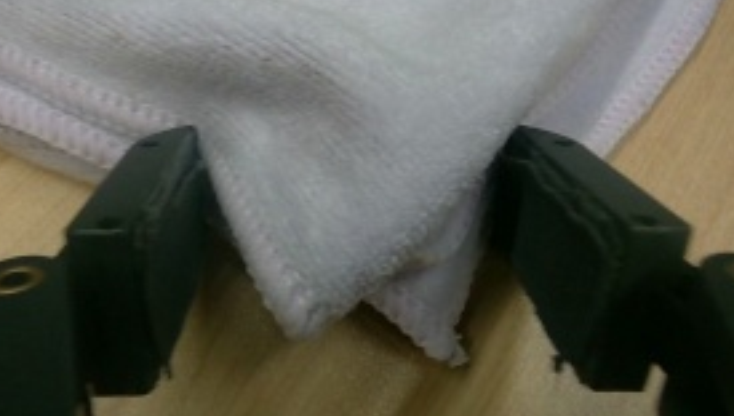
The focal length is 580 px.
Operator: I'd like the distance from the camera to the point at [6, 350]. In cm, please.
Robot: around 5.4 cm
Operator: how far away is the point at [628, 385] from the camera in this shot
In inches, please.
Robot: around 3.0 in
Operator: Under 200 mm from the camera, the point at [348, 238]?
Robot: yes
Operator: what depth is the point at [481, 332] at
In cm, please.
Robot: around 10.2 cm
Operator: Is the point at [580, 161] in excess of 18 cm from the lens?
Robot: no
